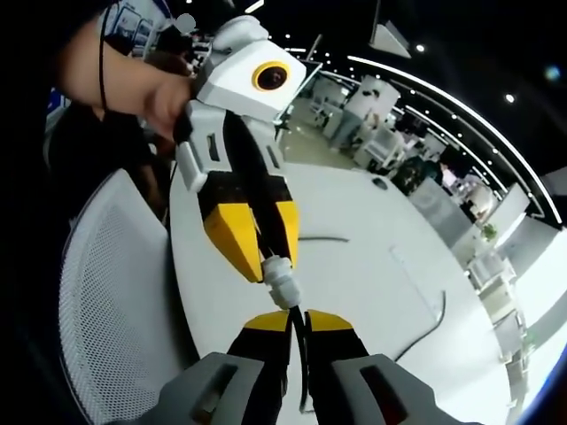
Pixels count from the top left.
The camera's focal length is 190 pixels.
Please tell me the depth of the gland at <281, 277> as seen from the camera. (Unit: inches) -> 4 in
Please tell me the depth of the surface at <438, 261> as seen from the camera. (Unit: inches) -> 26 in
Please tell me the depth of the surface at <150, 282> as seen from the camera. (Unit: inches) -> 8 in
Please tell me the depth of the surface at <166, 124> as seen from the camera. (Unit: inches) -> 5 in
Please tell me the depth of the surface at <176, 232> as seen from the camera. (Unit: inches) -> 12 in
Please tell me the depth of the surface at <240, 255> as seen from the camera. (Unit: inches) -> 4 in
